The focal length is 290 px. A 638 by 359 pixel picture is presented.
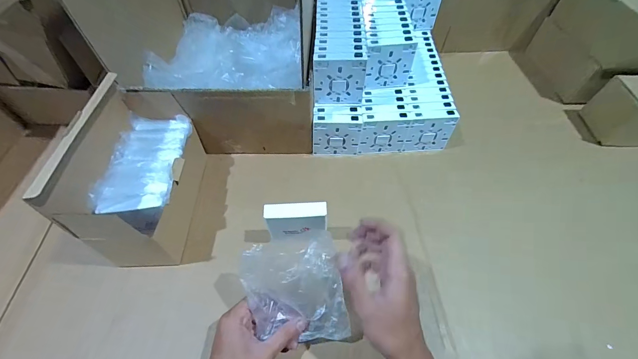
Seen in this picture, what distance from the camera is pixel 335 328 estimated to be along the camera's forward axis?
34.6cm

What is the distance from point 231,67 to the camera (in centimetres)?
55.3

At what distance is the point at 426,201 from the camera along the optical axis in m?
0.56

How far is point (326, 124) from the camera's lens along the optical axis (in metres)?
0.51

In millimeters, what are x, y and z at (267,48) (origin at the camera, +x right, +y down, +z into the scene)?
(-106, -268, 598)

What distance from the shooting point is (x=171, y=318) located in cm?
40.1

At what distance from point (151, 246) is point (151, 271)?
3.4 centimetres

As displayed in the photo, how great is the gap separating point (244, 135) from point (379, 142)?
251mm

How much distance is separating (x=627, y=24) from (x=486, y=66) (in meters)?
0.24

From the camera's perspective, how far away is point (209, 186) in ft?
1.69

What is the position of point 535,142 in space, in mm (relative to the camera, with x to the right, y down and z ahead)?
(438, -75, 588)

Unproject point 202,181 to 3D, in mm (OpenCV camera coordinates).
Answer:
(-207, 4, 519)

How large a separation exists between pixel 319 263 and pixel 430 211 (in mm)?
297

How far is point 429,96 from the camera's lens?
0.54 metres

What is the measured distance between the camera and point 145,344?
1.254 ft

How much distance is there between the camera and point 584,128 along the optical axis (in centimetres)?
61.0

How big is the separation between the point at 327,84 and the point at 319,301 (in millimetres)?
338

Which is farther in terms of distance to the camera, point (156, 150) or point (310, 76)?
point (310, 76)

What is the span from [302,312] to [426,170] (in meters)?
0.36

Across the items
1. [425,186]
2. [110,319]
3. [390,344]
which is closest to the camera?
[390,344]

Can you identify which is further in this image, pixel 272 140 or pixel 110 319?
pixel 272 140

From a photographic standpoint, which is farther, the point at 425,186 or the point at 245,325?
the point at 425,186

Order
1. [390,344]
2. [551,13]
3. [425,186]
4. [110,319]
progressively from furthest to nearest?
[551,13], [425,186], [110,319], [390,344]
